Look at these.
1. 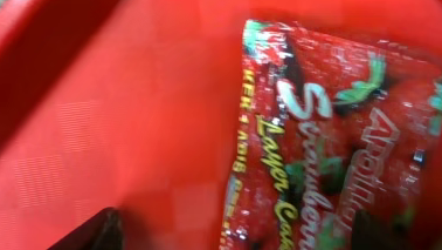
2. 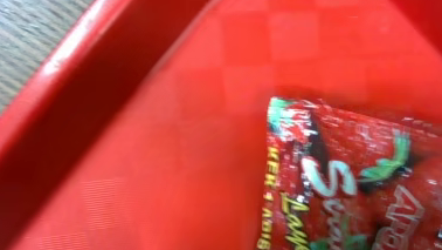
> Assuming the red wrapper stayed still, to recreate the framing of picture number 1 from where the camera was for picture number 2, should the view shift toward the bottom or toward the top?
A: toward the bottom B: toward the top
A
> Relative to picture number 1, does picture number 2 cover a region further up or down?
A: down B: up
B
